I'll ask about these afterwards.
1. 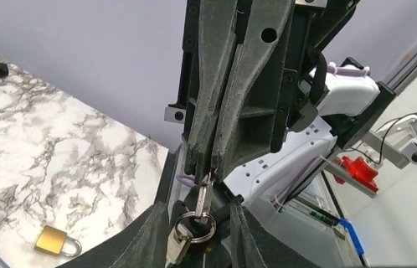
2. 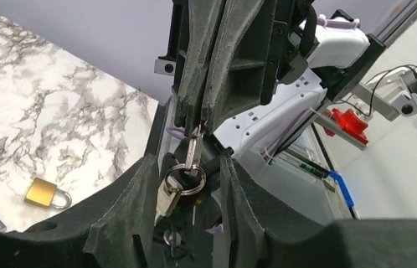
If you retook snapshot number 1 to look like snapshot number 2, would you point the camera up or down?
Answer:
Down
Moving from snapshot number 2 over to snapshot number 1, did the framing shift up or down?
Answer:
Up
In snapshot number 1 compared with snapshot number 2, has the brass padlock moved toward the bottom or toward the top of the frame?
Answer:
Toward the bottom
